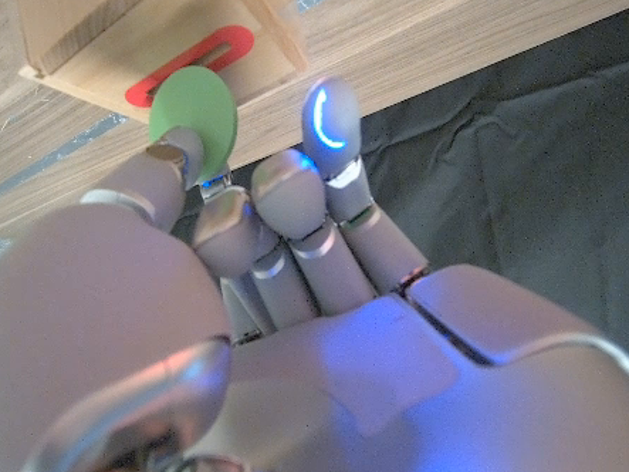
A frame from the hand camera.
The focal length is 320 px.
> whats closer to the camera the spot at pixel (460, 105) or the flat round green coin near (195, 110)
the flat round green coin near (195, 110)
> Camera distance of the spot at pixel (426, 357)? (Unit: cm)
6.6 centimeters
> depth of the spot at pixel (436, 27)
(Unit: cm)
33.1 centimeters
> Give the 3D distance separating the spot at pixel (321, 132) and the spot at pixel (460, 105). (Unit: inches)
17.5 inches
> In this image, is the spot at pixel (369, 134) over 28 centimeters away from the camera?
yep
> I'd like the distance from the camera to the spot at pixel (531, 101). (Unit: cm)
44.2 centimeters
